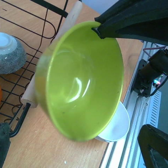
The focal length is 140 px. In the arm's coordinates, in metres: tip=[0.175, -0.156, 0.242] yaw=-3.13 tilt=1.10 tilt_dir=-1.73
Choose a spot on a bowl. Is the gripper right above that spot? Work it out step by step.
Bowl: pixel (81, 77)
Going straight down, the gripper lands at: (66, 138)
Error right in the image ≈ 0.022 m
Error up in the image ≈ 0.082 m
Image right, in the arm's axes = (cos(yaw), sin(yaw)) = (cos(-3.13), sin(-3.13)) = (-1.000, -0.012)
Image up, in the arm's axes = (-sin(yaw), cos(yaw)) = (0.012, -1.000)
Move = error right × image right + error up × image up = 0.022 × (-1.000, -0.012) + 0.082 × (0.012, -1.000) = (-0.021, -0.082) m
New position = tip + move = (0.175, -0.156) + (-0.021, -0.082) = (0.154, -0.238) m
Length of the move = √((-0.021)² + (-0.082)²) = 0.085 m
Lined up (within 0.02 m)? 0.085 ≥ 0.02, so no
